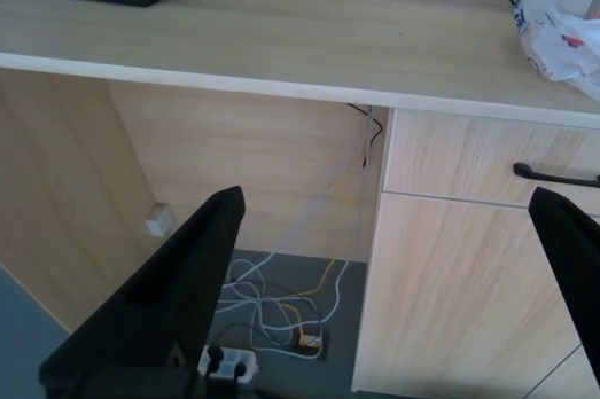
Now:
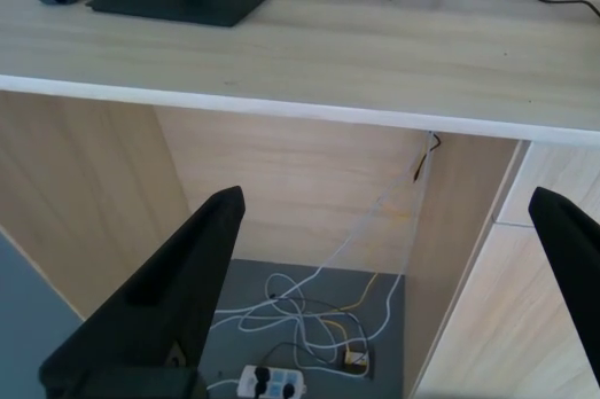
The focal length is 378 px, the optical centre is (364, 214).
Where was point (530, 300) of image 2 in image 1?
[437, 272]
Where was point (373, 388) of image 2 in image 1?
[325, 369]
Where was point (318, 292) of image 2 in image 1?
[278, 278]
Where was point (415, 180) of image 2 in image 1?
[364, 166]
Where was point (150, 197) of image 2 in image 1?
[107, 179]
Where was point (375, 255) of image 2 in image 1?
[335, 242]
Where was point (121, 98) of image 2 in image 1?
[16, 65]
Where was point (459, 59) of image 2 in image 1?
[352, 38]
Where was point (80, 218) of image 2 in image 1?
[28, 194]
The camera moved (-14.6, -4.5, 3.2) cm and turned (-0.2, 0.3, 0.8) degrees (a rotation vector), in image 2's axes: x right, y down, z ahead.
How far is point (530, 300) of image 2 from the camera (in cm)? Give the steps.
Match in image 1: (437, 272)
Lens distortion: small
Without the rotation = (437, 272) rotated by (0.2, -0.3, -0.8) degrees = (436, 270)
Disparity in x = 436 - 530 = -94 px
Pixels from centre = 436 - 364 = 72 px
Depth = (focal length * move right - pixels from centre * move ahead) / disparity = (378 * (-14.6) - 72 * 3.2) / (-94) = (-5518.8 - 230.4) / (-94) = -5749.2 / (-94) = 61.2 cm
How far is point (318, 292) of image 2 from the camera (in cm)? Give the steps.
Match in image 1: (278, 278)
Lens distortion: small
Without the rotation = (278, 278) rotated by (0.2, -0.3, -0.8) degrees = (277, 278)
Disparity in x = 277 - 318 = -41 px
Pixels from centre = 277 - 364 = -87 px
Depth = (focal length * move right - pixels from centre * move ahead) / disparity = (378 * (-14.6) - (-87) * 3.2) / (-41) = (-5518.8 - (-278.4)) / (-41) = -5240.4 / (-41) = 127.8 cm
